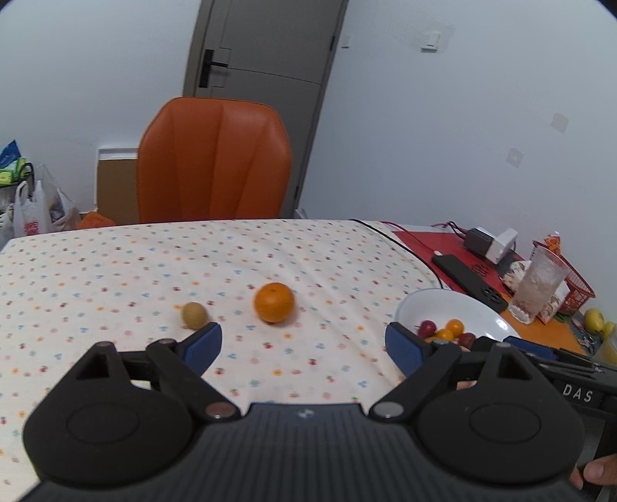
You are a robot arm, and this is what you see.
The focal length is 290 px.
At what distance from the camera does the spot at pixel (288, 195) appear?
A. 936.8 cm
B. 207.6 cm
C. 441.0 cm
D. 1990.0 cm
B.
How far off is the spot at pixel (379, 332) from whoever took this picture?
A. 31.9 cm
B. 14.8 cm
A.
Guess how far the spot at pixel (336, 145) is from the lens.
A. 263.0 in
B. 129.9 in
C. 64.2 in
C.
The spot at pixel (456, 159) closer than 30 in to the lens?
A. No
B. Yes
A.
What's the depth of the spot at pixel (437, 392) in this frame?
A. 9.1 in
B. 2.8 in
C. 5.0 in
B.
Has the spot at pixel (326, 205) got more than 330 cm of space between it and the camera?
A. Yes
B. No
B.
